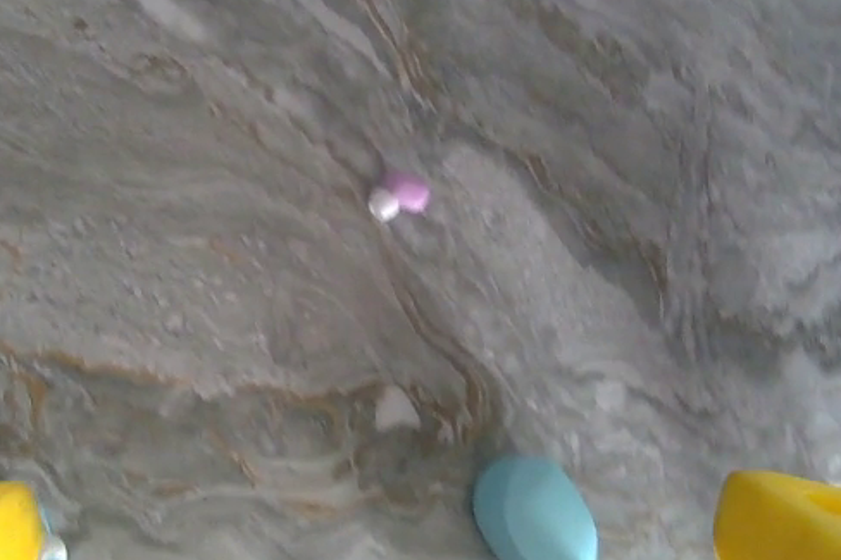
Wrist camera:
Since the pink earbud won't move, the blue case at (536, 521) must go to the left in the image to meet it.
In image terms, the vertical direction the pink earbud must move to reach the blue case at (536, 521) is down.
